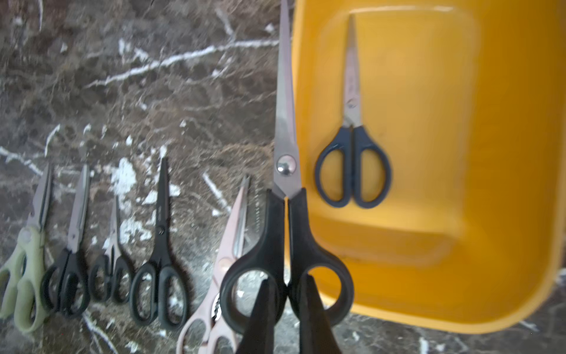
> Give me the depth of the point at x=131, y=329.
About 0.232 meters.
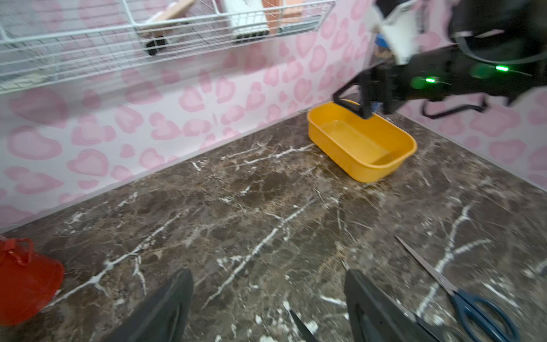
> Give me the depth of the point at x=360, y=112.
About 0.294 meters.
